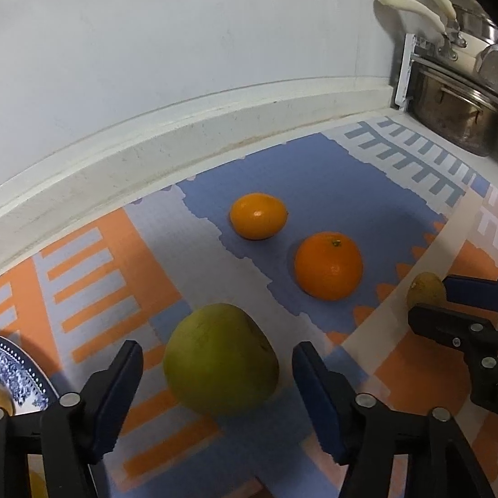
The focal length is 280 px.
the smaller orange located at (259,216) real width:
3.8 centimeters
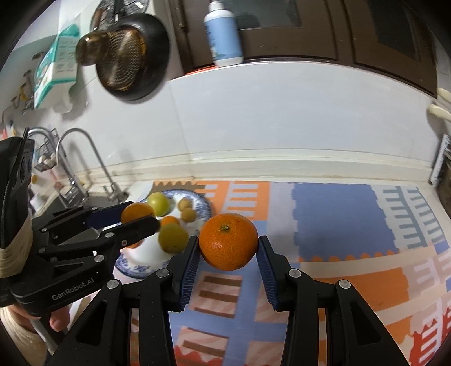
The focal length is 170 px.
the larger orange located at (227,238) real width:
3.9 centimeters
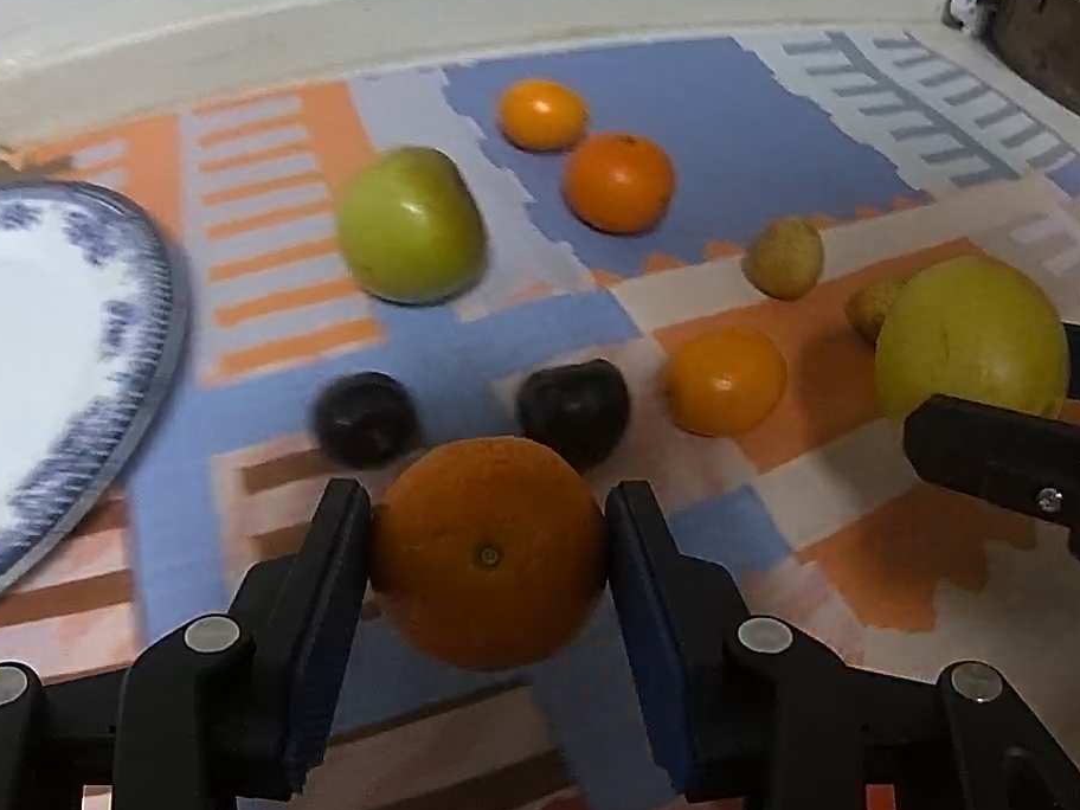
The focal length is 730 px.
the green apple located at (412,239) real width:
4.3 centimeters
